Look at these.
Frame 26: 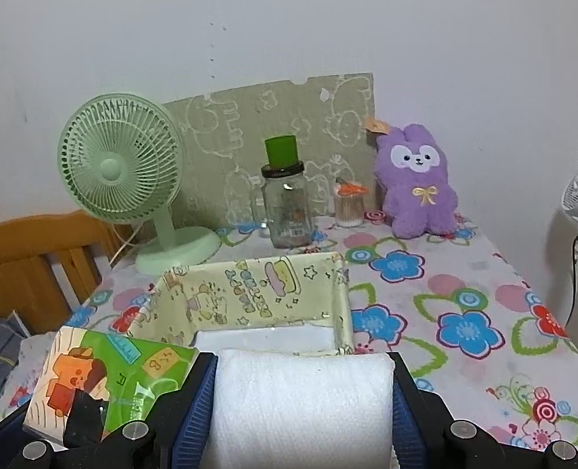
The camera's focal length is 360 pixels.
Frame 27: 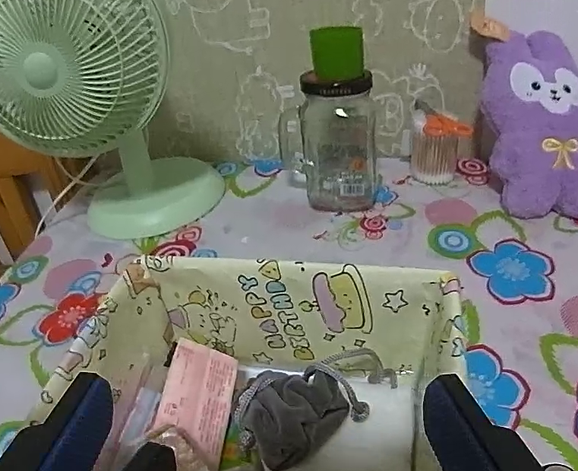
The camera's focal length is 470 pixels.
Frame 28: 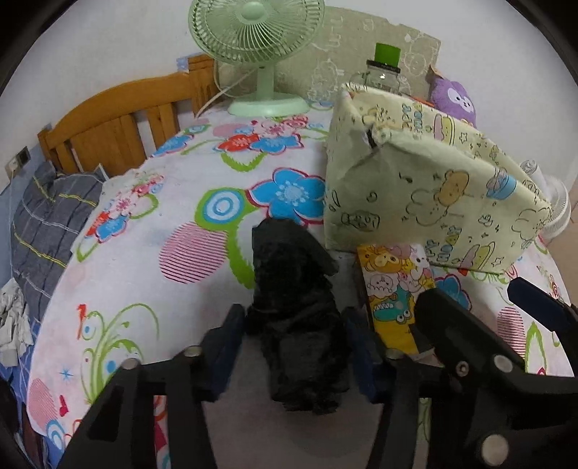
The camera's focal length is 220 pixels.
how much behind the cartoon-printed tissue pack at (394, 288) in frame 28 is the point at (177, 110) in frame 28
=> I'd say 0.362 m.
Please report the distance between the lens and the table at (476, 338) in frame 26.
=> Roughly 0.340 m.
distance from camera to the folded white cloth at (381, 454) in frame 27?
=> About 0.224 m from the camera.
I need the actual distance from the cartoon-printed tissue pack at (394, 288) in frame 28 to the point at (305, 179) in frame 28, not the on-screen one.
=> 0.148 m or so.
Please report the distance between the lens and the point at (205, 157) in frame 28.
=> 0.246 m, roughly.
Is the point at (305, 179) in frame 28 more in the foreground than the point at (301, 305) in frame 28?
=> No
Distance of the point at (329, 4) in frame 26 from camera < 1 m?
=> Yes
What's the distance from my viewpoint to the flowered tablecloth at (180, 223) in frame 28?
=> 0.173 m or so.
